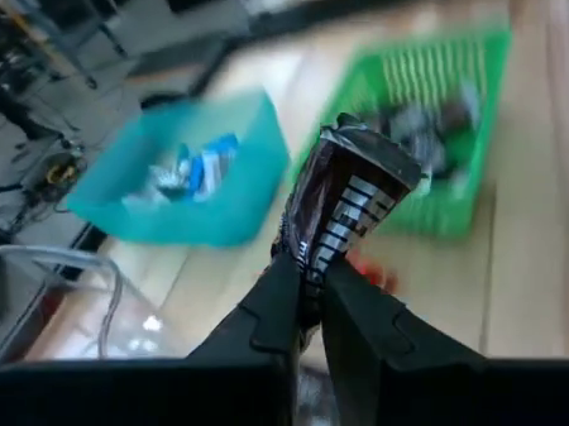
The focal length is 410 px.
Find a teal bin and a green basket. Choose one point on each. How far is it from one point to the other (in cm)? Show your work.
Teal bin: pixel (220, 221), depth ≈ 30.3 cm
Green basket: pixel (402, 71), depth ≈ 32.3 cm
Offset across the image ≈ 18.4 cm
Depth offset = 32.3 - 30.3 = 2.0 cm
Straight-line distance = √(offset across the image² + depth offset²) = √(18.4² + 2.0²) = 18.5 cm
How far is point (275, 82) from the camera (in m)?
0.49
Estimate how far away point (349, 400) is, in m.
0.07
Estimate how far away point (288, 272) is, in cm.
9.3
